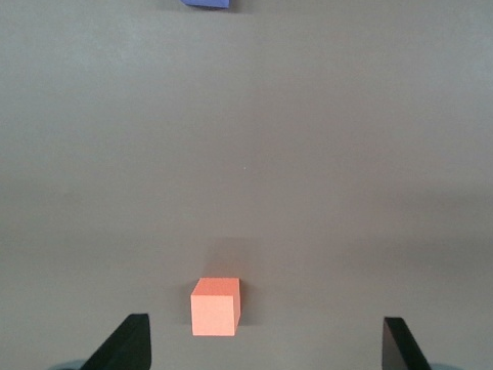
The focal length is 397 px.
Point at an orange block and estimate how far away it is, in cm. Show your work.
Pixel: (216, 306)
Endpoints: (216, 276), (216, 335)
Size in the image = 335 - 276 = 59 px
Physical size ~ 8.4 cm
Distance = focal length * physical size / size in the image = 397 * 8.4 / 59 = 56.5 cm
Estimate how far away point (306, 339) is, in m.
0.630
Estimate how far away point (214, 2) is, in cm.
50.0
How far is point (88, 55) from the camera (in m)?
0.539
